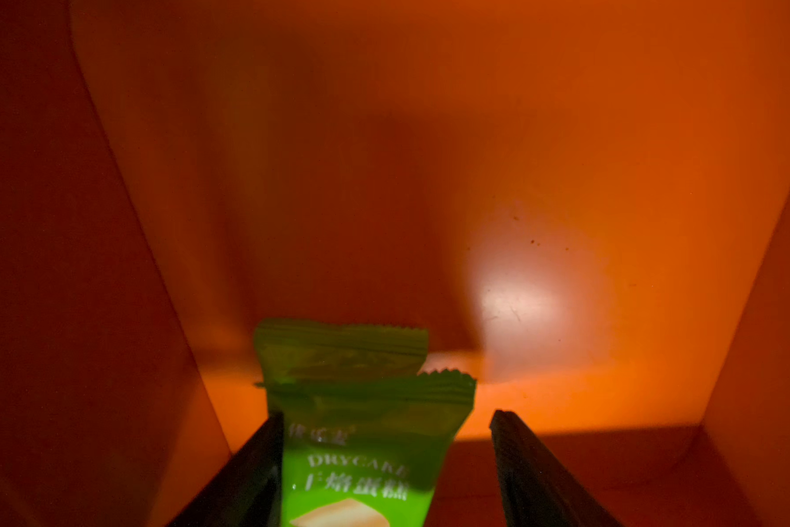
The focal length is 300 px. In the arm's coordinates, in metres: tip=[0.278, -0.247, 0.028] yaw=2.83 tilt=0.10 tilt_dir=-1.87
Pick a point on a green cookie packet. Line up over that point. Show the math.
Green cookie packet: at (375, 459)
Where the gripper would land: (392, 428)
Gap right in the image ≈ -0.005 m
Gap up in the image ≈ 0.008 m (as if seen from straight overhead; perspective puts the point's pixel below the landing spot)
Image right, in the arm's axes = (cos(yaw), sin(yaw)) = (cos(2.83), sin(2.83)) = (-0.952, 0.307)
Image up, in the arm's axes = (-sin(yaw), cos(yaw)) = (-0.307, -0.952)
Move = gap right · image right + gap up · image up = -0.005 · (-0.952, 0.307) + 0.008 · (-0.307, -0.952) = (0.002, -0.009) m
Goal = tip + move = (0.278, -0.247) + (0.002, -0.009) = (0.280, -0.256) m
Distance to move = √(0.002² + (-0.009)²) = 0.009 m
Lined up before moving (within 0.02 m)? 0.009 < 0.02, so yes
